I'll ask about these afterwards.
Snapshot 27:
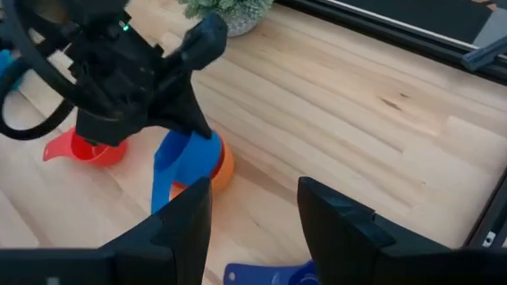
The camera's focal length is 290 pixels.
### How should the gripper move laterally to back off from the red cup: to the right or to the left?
right

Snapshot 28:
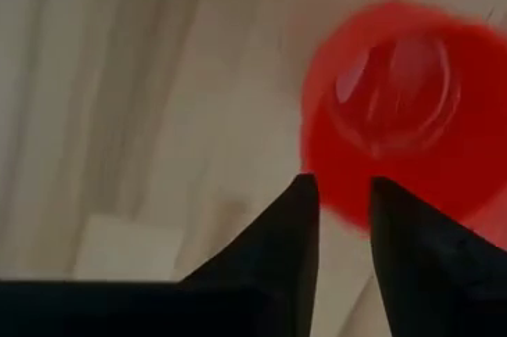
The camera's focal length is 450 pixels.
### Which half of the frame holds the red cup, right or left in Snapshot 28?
right

